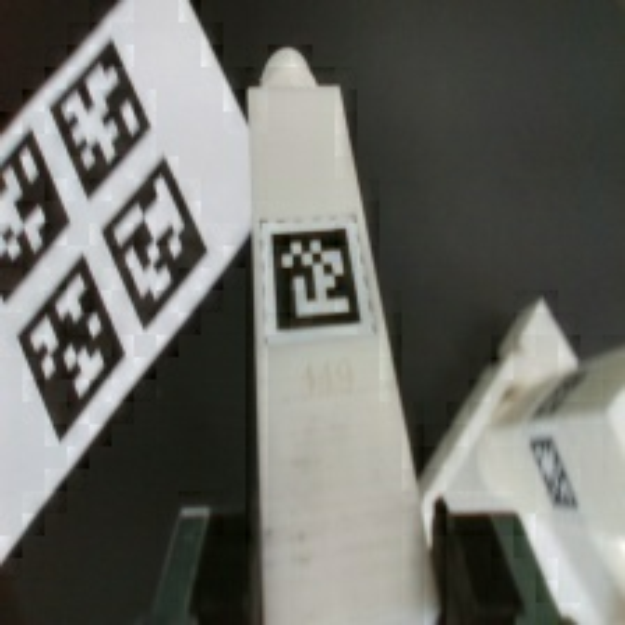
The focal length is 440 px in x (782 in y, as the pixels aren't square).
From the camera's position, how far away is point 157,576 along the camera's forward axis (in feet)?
0.847

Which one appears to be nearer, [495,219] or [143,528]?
[143,528]

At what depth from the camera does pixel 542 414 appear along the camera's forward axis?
0.659 feet

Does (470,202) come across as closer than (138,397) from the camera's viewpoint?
No

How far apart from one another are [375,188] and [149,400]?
0.533 feet

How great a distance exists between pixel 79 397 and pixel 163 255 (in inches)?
2.70

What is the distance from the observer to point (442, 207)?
0.294 meters

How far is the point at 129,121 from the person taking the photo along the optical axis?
29.1 cm

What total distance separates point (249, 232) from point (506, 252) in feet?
0.555

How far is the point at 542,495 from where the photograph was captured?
8.34 inches

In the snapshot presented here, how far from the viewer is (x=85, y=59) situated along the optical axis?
29.5 centimetres

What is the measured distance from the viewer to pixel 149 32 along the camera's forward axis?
0.300 m

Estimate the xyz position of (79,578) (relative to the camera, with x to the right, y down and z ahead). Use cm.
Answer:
(-13.8, 8.8, 25.6)

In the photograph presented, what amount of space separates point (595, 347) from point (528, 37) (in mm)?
129

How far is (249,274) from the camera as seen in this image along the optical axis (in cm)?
28.2

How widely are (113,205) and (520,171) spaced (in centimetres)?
27.0

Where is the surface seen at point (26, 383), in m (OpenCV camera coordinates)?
(-0.176, 0.026, 0.267)

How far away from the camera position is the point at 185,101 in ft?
0.965

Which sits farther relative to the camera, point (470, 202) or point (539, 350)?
point (470, 202)

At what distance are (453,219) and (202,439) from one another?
18.0 centimetres

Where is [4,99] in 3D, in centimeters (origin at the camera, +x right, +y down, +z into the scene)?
(-20.6, -7.7, 28.9)
